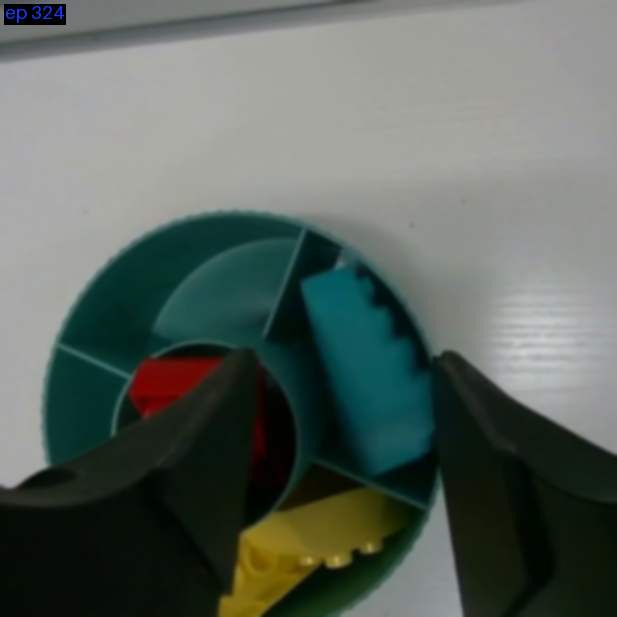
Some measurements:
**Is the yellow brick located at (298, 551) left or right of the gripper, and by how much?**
left by 0.016 m

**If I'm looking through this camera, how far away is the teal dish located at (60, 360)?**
approximately 0.224 m

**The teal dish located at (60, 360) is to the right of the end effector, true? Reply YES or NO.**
NO

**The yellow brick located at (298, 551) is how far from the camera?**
approximately 0.198 m

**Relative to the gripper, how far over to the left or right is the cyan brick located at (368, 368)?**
right by 0.007 m

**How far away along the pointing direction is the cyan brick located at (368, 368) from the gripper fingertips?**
approximately 0.019 m

